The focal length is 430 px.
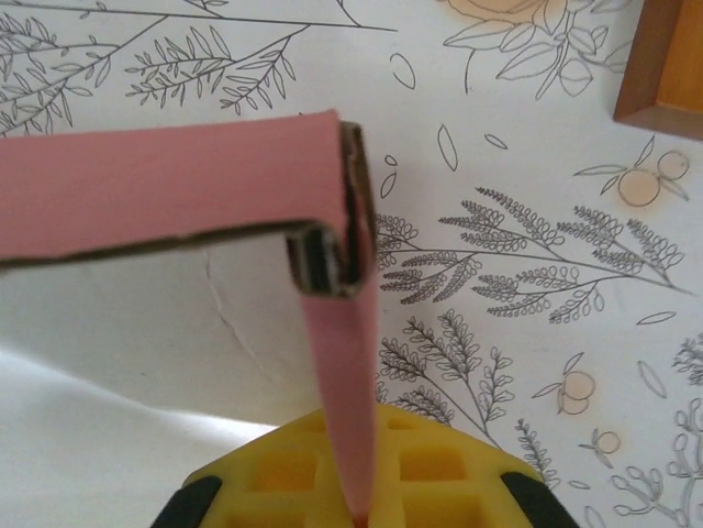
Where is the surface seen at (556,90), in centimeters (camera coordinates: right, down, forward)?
(5.7, -4.8, 11.9)

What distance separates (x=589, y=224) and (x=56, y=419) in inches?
6.73

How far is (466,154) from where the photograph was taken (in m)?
0.122

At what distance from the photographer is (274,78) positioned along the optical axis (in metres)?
0.121

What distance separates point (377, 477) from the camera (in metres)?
0.063

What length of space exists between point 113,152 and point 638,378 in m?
0.165

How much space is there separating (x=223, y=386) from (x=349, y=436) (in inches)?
2.39

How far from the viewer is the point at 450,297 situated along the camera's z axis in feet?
0.413

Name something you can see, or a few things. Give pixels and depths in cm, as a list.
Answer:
- wooden block (665, 66): 10.2 cm

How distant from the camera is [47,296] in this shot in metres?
0.119

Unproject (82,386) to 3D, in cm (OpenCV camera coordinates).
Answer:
(-8.1, 3.7, 12.7)

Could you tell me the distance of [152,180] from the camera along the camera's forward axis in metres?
0.110

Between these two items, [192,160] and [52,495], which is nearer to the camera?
[192,160]

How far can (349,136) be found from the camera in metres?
0.122

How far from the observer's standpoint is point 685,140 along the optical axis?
0.393 feet

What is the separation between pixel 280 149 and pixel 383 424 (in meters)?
0.074
